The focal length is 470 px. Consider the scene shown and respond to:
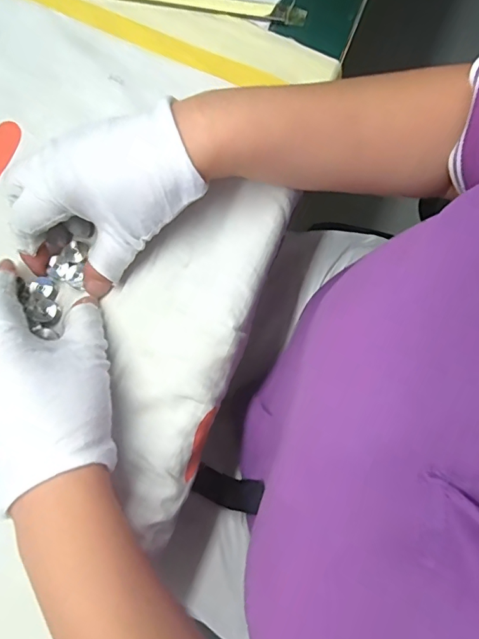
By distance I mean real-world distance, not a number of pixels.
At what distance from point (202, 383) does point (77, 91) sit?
0.23 m

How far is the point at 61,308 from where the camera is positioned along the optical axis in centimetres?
29.5

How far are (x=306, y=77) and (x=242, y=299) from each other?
6.64 inches

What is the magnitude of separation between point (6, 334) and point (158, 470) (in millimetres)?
114

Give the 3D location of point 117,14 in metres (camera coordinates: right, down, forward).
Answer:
(-0.092, -0.227, 0.332)

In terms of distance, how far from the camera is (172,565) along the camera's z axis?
0.39 meters

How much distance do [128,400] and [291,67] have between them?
0.25 meters

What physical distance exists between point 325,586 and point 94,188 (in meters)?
0.21

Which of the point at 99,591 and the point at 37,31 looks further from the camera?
the point at 37,31

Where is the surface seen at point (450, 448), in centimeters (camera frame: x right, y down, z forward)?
(7.5, 4.6, 17.4)

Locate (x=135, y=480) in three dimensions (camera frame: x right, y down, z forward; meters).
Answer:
(-0.061, 0.093, 0.273)

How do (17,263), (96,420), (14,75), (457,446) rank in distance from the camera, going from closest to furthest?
(457,446) < (96,420) < (17,263) < (14,75)

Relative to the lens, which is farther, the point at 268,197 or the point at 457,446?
the point at 268,197

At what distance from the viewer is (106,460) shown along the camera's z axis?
0.753 feet

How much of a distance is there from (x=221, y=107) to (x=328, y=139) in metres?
0.06

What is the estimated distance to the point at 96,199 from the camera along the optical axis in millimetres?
247

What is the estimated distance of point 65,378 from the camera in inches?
9.17

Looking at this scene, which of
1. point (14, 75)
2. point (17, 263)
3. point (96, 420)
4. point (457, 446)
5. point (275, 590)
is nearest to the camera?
point (457, 446)

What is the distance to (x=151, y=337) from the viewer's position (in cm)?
28.8

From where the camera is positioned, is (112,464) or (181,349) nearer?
(112,464)

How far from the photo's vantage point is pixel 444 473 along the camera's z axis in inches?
6.76

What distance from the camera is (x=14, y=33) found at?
13.08 inches

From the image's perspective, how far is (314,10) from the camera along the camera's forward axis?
0.33m
